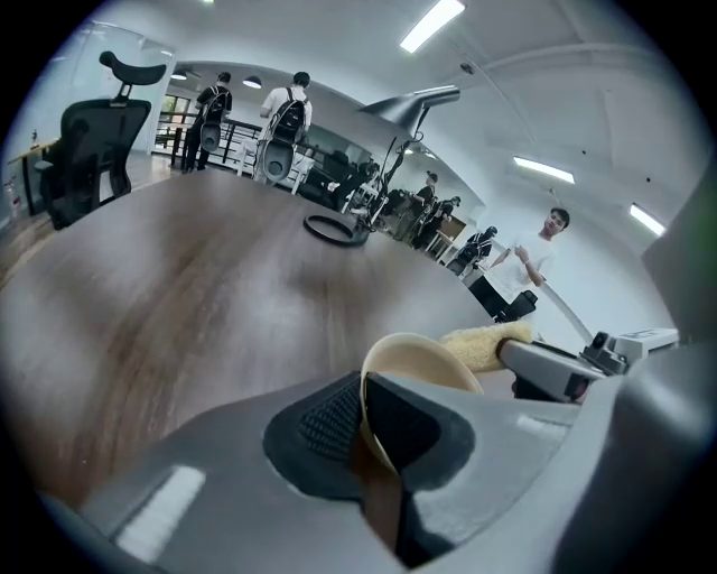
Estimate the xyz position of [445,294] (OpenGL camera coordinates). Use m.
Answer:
(0.265, -0.016, -0.494)

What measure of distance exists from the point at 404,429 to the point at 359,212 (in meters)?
4.246

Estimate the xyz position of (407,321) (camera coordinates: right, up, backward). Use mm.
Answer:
(79, -54, -277)

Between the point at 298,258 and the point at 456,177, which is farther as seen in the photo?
the point at 456,177

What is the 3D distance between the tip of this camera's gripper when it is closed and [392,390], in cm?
2.9

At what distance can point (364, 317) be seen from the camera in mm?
232

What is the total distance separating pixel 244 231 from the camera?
9.49 inches

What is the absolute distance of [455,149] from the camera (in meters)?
2.634

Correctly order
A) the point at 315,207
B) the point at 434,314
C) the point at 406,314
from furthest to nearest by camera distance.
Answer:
the point at 315,207 > the point at 434,314 > the point at 406,314

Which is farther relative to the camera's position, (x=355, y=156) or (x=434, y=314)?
(x=355, y=156)

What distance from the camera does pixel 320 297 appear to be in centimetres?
21.9

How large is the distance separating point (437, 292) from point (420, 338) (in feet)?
1.218

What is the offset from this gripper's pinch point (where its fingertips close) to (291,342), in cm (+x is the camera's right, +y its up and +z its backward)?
(-7.4, 0.2, -4.2)

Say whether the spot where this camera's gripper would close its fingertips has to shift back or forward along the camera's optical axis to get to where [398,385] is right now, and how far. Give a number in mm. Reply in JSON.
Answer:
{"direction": "back", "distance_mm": 24}

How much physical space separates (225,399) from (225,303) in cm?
9.3

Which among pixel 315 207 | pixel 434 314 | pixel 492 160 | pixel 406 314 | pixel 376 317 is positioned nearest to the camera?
pixel 376 317

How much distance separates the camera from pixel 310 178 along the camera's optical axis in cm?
219.8

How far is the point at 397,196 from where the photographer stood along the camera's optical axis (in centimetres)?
389.5

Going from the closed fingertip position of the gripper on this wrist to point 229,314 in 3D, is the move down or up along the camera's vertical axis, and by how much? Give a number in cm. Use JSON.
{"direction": "up", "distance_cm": 2.9}

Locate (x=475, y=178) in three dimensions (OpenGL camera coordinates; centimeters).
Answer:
(262.2, 251.1, -300.1)

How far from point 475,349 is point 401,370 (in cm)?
7.2

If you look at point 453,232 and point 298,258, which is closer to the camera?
point 298,258

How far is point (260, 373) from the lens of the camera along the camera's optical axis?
116 mm

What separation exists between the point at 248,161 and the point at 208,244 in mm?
3148

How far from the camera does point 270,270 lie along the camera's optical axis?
20.8cm

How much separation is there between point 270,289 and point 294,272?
51 millimetres

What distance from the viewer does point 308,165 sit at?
86.20 inches
